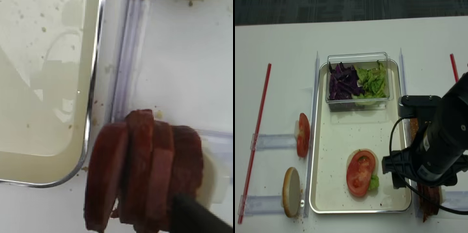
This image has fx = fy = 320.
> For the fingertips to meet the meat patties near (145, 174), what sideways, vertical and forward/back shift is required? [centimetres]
right 3.3 centimetres / up 0.1 centimetres / forward 3.2 centimetres
